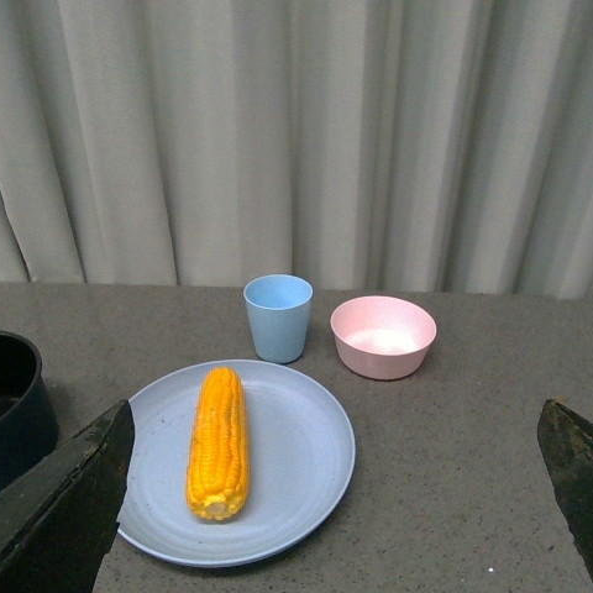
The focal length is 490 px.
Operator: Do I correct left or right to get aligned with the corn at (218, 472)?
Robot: left
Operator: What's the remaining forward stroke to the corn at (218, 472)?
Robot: 0.18 m
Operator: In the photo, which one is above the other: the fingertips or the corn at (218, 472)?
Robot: the fingertips
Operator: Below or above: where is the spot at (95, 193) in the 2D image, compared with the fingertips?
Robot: above
